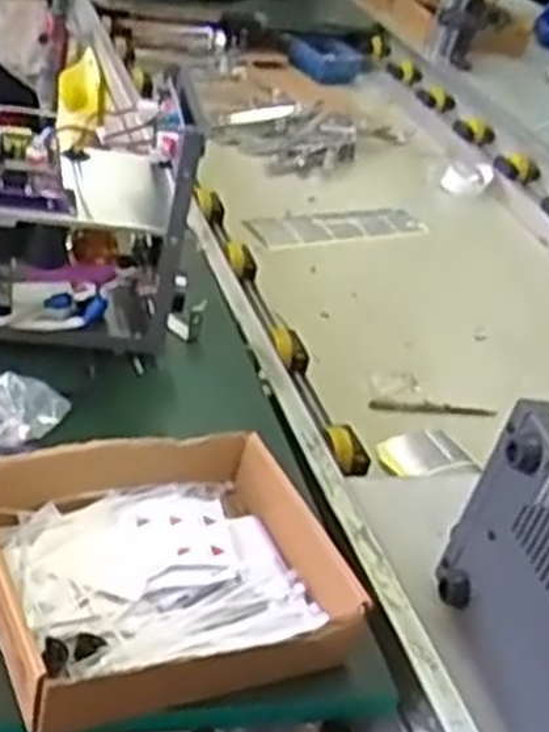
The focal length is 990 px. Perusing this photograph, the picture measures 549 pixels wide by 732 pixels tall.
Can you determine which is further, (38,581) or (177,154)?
(177,154)

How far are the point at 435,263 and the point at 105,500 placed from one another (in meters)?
0.816

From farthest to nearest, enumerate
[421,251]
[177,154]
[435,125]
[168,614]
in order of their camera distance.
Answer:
[435,125] → [421,251] → [177,154] → [168,614]

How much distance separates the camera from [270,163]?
1.606m

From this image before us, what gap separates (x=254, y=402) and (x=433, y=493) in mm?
170

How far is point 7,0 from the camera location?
1.983 meters

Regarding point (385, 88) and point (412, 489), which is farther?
point (385, 88)

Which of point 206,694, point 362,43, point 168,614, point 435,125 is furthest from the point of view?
point 362,43

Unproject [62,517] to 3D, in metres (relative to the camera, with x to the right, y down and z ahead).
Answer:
(-0.147, 0.105, 0.674)

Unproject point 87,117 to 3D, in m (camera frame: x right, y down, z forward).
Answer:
(-0.321, -0.425, 1.678)

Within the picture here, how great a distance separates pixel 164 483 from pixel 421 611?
205mm

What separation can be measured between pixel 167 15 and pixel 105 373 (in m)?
1.458

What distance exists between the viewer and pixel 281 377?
0.920m

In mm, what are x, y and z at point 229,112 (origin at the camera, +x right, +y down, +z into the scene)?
(-79, -440, 1730)

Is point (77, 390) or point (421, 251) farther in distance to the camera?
point (421, 251)

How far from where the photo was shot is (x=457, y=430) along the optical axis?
103.6 cm

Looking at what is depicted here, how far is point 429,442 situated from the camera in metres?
1.036

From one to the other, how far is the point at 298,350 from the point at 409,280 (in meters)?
0.386

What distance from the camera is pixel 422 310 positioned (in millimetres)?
1312

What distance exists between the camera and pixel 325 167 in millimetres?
1635

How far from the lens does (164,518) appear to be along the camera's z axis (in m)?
0.690

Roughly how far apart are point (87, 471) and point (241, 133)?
1.108m

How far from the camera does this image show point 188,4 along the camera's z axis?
2084 mm
